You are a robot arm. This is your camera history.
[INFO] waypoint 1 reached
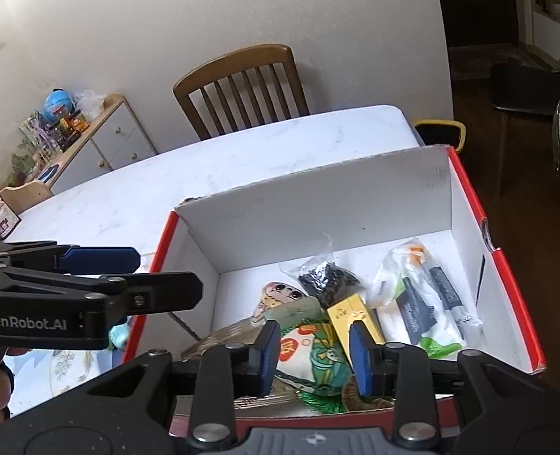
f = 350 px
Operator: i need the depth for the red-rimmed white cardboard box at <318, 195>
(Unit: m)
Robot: The depth is 0.332 m.
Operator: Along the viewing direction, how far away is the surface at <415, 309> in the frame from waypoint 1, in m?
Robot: I'd estimate 0.246 m.
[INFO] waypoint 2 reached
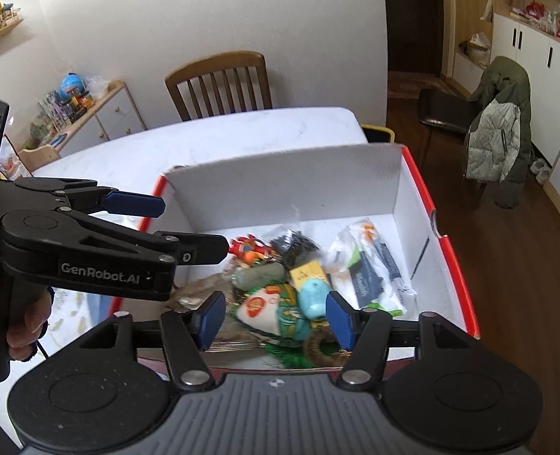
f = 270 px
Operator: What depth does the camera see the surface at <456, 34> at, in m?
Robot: Depth: 1.772 m.
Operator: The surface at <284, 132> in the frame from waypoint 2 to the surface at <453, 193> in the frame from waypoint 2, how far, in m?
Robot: ~1.252 m
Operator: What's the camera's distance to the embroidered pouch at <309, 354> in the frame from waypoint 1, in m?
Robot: That's 0.253 m.
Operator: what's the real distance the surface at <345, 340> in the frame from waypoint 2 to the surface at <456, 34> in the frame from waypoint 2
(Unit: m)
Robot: I get 3.102 m.
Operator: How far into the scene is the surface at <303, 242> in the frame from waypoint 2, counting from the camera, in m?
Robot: 0.303 m.
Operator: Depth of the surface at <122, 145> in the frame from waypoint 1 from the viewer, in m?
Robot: About 1.306 m.
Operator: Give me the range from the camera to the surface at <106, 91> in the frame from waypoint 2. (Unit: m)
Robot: It's roughly 1.062 m from the lens.
